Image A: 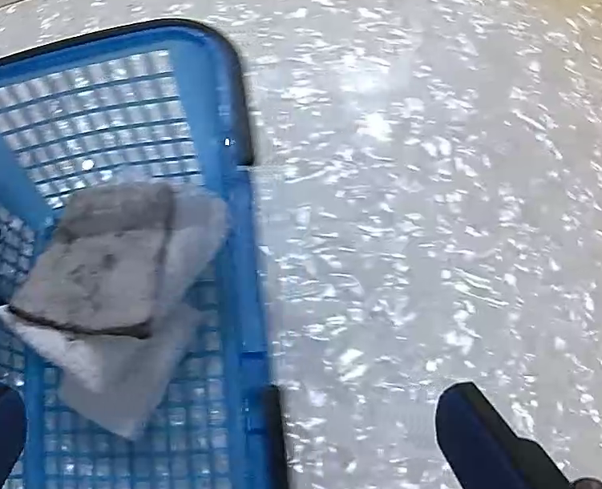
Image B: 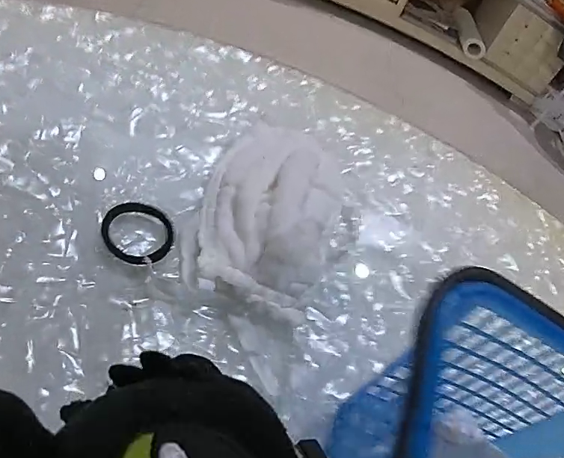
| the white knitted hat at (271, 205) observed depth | 30.0 centimetres |
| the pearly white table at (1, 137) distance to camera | 29.5 centimetres |
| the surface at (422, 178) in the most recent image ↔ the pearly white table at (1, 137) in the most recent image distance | 35.1 centimetres |
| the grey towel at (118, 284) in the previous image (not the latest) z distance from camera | 23.4 centimetres |
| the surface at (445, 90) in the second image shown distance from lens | 142.5 centimetres |
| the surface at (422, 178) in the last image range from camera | 40.8 centimetres |
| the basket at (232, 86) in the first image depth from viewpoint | 20.5 centimetres |
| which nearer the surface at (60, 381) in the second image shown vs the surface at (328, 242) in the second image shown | the surface at (60, 381) in the second image shown |
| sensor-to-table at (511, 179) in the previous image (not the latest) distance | 34.6 centimetres |
